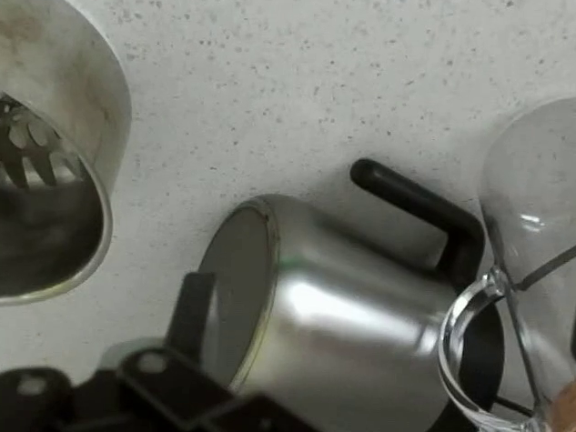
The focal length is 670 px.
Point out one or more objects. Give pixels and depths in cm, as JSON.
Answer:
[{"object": "steel mug", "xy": [337, 329], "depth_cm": 38.3}, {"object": "slotted spoon", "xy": [17, 144], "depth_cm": 40.8}]

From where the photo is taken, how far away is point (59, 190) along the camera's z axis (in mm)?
421

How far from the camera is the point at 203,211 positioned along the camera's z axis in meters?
0.474

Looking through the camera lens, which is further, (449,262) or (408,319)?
(449,262)

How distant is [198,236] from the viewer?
1.619ft

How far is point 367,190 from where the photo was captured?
436mm

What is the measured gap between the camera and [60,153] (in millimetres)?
416

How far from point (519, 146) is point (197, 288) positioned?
1.096ft

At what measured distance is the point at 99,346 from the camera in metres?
0.605

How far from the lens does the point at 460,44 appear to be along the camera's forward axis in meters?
0.376

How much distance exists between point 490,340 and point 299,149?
17.5 centimetres

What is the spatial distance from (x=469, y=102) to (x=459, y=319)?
0.446 ft

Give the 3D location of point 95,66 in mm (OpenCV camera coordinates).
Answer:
(-104, -80, 357)

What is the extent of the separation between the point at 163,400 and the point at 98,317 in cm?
49.4

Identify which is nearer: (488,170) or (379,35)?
(379,35)

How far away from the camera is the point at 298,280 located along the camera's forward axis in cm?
37.2

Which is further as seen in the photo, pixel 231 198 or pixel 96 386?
pixel 231 198

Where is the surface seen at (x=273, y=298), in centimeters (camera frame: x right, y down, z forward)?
(-0.8, 4.6, 36.8)
